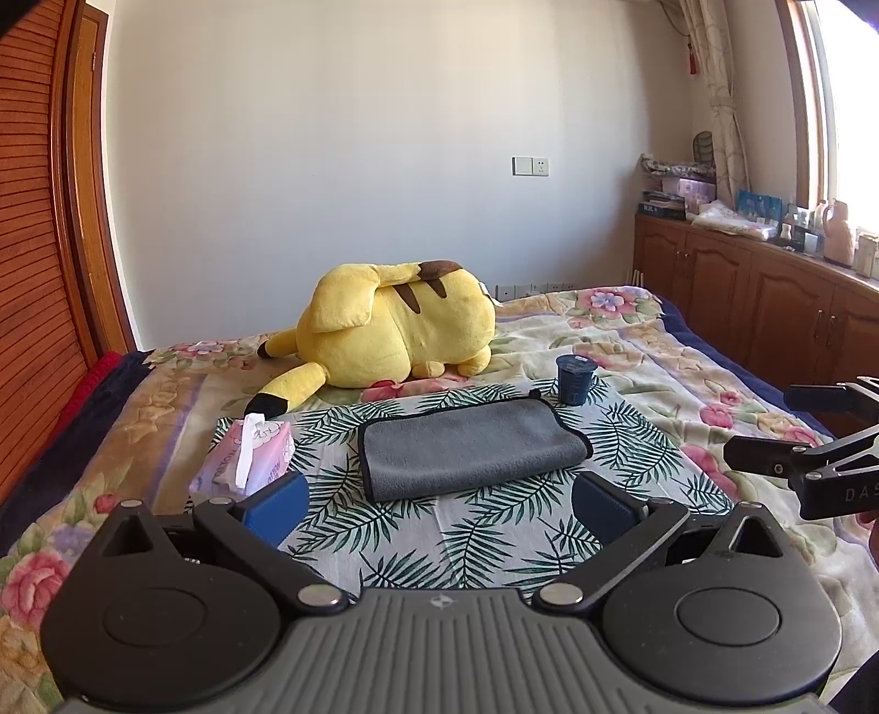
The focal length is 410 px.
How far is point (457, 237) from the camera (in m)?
1.679
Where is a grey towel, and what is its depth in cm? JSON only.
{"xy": [473, 448], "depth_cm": 52.7}
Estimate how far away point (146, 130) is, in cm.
114.2
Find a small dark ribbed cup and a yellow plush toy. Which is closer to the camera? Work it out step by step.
Small dark ribbed cup: pixel (574, 379), depth ≈ 61.2 cm
Yellow plush toy: pixel (396, 335), depth ≈ 73.2 cm
Compare the depths: 61.2 < 73.2
Answer: small dark ribbed cup
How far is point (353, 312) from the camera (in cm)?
67.8
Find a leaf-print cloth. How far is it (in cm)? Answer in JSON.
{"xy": [467, 544], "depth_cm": 39.8}
